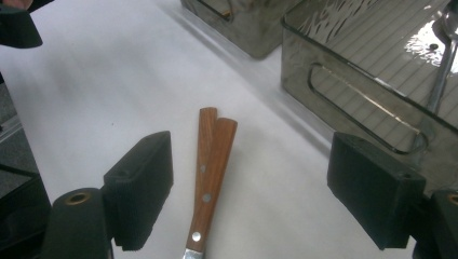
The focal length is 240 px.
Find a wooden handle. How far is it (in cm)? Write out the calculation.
Location: (209, 185)
Opposite edges: (199, 181), (221, 187)
Size in pixels = √((221 − 199)² + (187 − 181)²) = 23 px
True size ≈ 1.7 cm
Distance from the camera = focal length × true size ÷ size in pixels = 240 × 1.7 ÷ 23 = 17.7 cm
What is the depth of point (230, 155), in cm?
20.7
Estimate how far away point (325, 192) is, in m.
0.18
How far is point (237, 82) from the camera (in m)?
0.24
